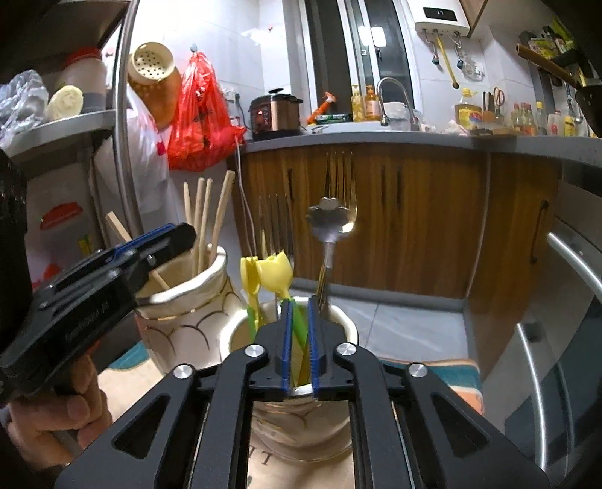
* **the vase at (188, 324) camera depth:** 4.7 inches
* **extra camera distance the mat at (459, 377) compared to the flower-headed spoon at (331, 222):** 1.5 inches
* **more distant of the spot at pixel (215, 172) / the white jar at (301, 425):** the spot at pixel (215, 172)
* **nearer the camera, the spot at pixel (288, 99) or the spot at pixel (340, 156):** the spot at pixel (340, 156)
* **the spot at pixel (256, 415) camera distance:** 4.0 inches
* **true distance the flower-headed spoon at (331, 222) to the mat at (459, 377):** 8.7 inches
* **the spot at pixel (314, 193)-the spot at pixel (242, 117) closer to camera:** the spot at pixel (314, 193)
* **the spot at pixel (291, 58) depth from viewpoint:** 45.8 inches
